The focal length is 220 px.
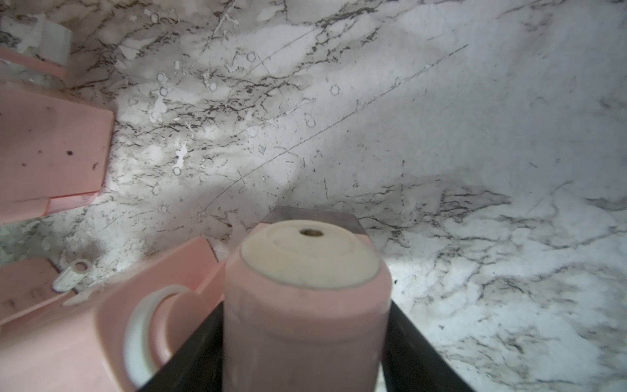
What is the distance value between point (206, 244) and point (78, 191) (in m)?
0.081

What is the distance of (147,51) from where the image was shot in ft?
0.460

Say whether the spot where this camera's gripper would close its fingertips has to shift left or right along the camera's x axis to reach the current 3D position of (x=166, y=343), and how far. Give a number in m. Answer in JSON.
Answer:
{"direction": "left", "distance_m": 0.052}

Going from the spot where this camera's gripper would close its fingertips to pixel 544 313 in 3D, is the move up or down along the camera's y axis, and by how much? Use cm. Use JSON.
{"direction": "down", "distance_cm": 2.1}

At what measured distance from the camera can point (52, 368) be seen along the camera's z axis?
0.245ft

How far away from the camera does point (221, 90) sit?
0.139m

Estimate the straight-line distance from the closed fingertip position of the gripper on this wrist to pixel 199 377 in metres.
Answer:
0.043

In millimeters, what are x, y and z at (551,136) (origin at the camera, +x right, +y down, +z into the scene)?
(143, -29, 127)

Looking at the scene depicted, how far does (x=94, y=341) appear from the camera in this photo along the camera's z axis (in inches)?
2.89

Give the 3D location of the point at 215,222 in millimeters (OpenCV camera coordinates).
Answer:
(-62, 21, 152)

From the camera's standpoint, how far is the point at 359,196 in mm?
141

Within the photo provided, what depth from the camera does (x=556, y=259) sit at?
0.134 metres

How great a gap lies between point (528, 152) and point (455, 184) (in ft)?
0.142

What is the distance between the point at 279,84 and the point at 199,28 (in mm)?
59

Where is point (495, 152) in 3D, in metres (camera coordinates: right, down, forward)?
(0.114, -0.021, 0.131)

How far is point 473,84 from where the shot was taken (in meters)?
0.129

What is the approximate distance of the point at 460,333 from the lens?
5.64 inches

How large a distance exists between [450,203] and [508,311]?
7.5cm

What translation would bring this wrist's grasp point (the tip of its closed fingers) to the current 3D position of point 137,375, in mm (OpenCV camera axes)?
(-59, 10, -18)

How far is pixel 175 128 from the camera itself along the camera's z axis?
0.145 m

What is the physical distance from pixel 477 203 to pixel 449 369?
0.107 m

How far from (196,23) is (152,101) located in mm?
54
